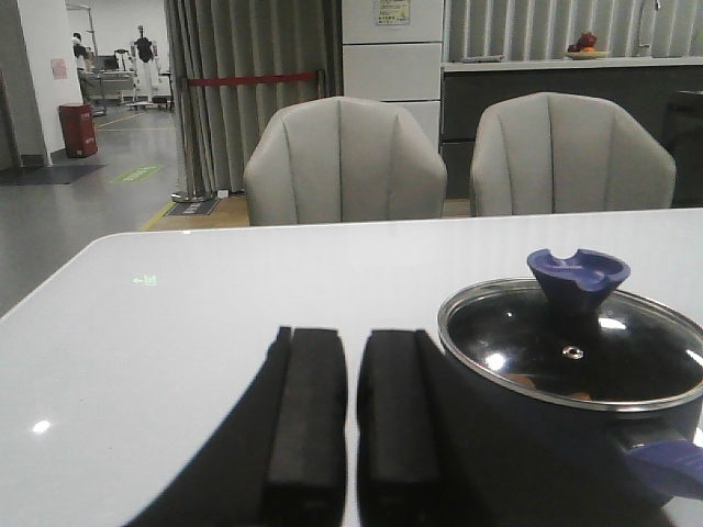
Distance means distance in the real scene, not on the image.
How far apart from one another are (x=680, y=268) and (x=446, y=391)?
2.336 ft

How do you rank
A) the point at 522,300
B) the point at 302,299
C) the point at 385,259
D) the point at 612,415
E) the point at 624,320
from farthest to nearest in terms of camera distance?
the point at 385,259 → the point at 302,299 → the point at 522,300 → the point at 624,320 → the point at 612,415

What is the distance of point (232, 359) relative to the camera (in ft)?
1.637

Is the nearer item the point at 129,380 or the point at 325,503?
the point at 325,503

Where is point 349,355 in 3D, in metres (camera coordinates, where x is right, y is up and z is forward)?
(-0.003, -0.108, 0.500)

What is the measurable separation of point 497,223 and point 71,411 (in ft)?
2.134

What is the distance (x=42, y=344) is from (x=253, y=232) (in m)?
0.370

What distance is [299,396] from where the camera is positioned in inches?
3.41

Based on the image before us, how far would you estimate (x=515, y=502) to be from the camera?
0.201 ft

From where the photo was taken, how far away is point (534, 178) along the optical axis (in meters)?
1.334

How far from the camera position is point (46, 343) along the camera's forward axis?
53.7cm

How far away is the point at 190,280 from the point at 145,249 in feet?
0.503

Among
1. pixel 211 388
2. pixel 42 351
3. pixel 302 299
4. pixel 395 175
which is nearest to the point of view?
pixel 211 388

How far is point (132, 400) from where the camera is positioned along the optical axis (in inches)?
17.47

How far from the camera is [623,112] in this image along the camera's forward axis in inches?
51.81

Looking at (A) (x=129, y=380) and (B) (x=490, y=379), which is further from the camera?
(A) (x=129, y=380)

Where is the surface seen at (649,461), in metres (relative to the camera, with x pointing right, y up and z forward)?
(0.138, -0.103, 0.252)

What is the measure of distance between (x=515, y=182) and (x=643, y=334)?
3.331ft

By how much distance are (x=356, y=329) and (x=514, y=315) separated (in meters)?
0.206

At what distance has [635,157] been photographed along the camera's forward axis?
1.271 metres

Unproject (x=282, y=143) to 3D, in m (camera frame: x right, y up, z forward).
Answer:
(-0.166, 0.228, 1.280)

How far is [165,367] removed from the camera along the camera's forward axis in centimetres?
48.9

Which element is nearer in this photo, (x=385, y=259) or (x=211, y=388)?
(x=211, y=388)
